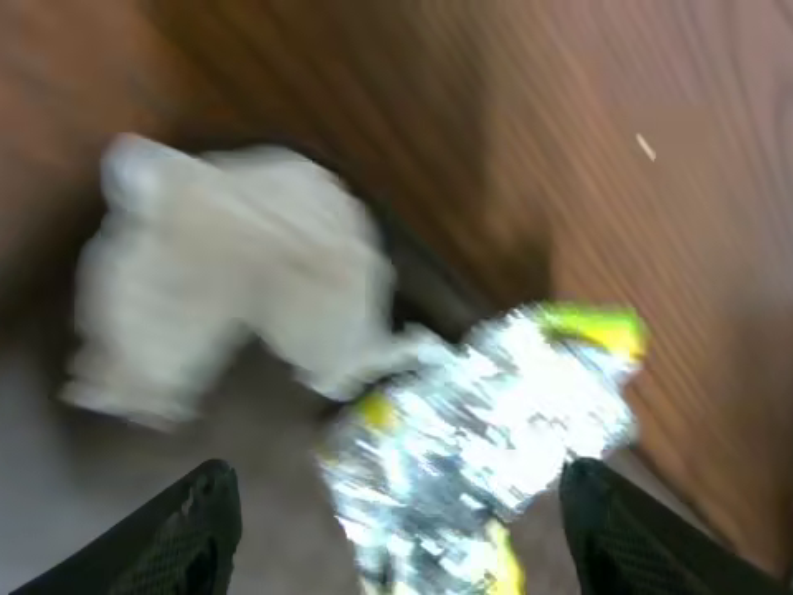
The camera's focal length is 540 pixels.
Does the tissue at [220, 271] lie on the left-hand or right-hand side of the gripper?
Answer:
left
Along the tool's up/down axis, how far is the tissue at [220, 271] from the gripper's pointing line?
Answer:
up 32 millimetres
Would a 11 millimetres advance of the TCP along its approach vector fall short of the tissue at [220, 271]? Answer yes or no.
Answer:
yes
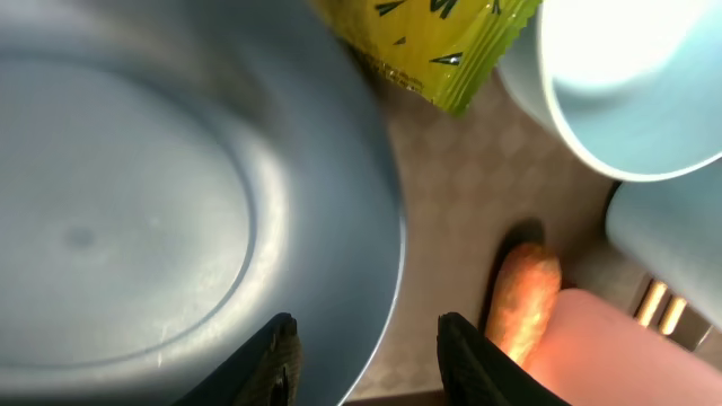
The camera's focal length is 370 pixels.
Does the dark bowl at [148, 203] lie on the left-hand or right-hand side of the gripper?
Answer:
left
Along the tool's up/down axis, how far is the dark bowl at [148, 203] from the gripper's pointing line?
Answer:
up 13 millimetres
Would a 20 millimetres advance of the TCP along its approach vector fall short of the dark bowl at [148, 203]? Answer yes or no.
Answer:
yes
